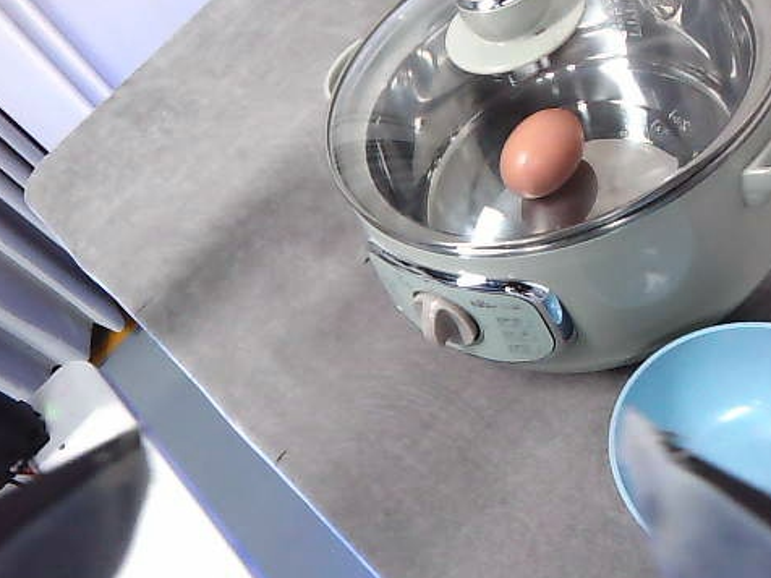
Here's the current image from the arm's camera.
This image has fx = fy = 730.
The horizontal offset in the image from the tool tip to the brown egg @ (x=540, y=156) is 0.084 m right.
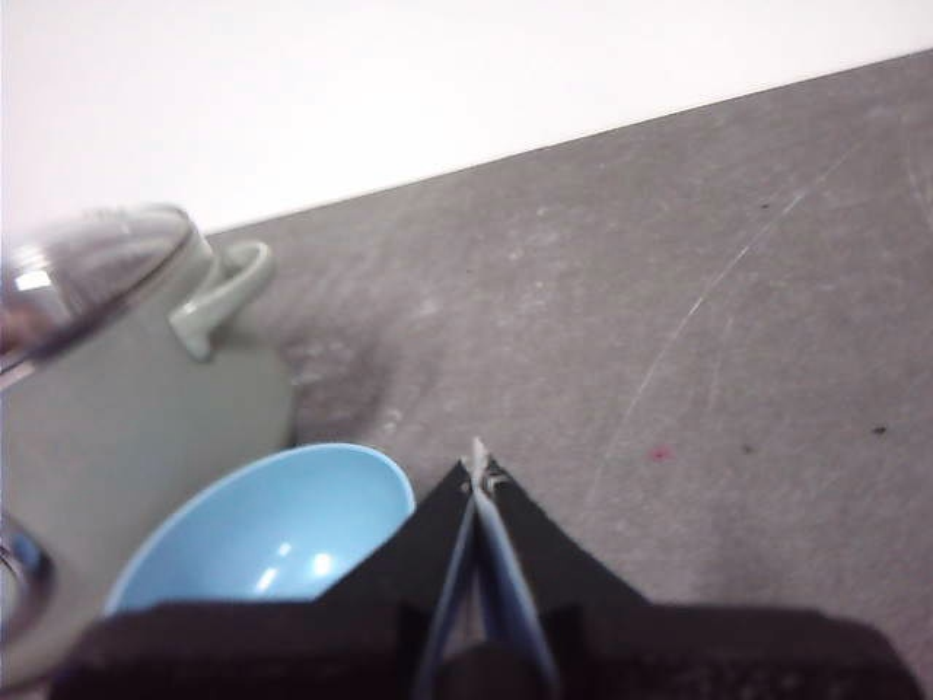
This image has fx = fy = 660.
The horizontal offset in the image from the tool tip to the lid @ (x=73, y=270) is 0.244 m left.
